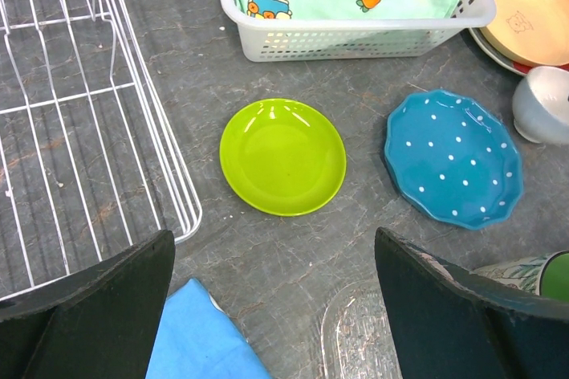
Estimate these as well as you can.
the lime-green plate at [282, 150] width estimate	15.0 centimetres
the blue dotted scalloped plate at [453, 156] depth	46.1 centimetres
